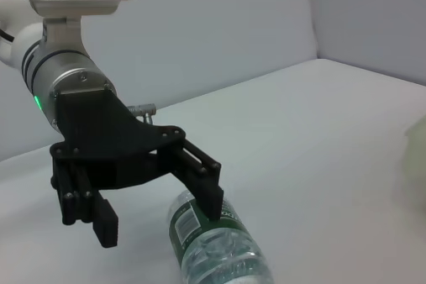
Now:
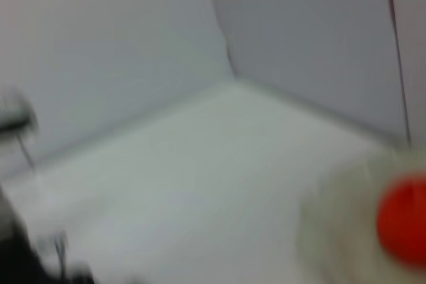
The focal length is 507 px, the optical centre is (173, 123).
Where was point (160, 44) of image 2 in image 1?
[247, 15]
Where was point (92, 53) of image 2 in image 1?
[179, 15]
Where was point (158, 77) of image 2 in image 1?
[241, 50]
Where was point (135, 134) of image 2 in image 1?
[212, 101]
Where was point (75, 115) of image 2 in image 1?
[153, 77]
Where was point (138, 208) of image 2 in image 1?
[212, 153]
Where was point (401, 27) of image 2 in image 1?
out of view
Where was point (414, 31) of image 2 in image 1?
out of view
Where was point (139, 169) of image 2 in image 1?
[214, 125]
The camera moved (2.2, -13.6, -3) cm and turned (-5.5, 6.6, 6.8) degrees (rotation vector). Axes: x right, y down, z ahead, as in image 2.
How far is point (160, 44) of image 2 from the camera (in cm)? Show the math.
Match in image 1: (247, 15)
Lens distortion: small
Corrected for the turn = (247, 15) rotated by (5.5, -6.6, -6.8) degrees = (173, -41)
Shift in y = -41 - 44 = -85 px
Pixels from centre = -41 - 123 = -164 px
Depth = (focal length × move down - pixels from centre × move ahead) / shift = (507 × (-13.6) - (-164) × (-3)) / (-85) = (-6895.2 - 492) / (-85) = -7387.2 / (-85) = 86.9 cm
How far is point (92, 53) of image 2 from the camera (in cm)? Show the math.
Match in image 1: (179, 15)
Lens distortion: small
Corrected for the turn = (179, 15) rotated by (5.5, -6.6, -6.8) degrees = (104, -34)
Shift in y = -34 - 53 = -87 px
Pixels from centre = -34 - 123 = -157 px
Depth = (focal length × move down - pixels from centre × move ahead) / shift = (507 × (-13.6) - (-157) × (-3)) / (-87) = (-6895.2 - 471) / (-87) = -7366.2 / (-87) = 84.7 cm
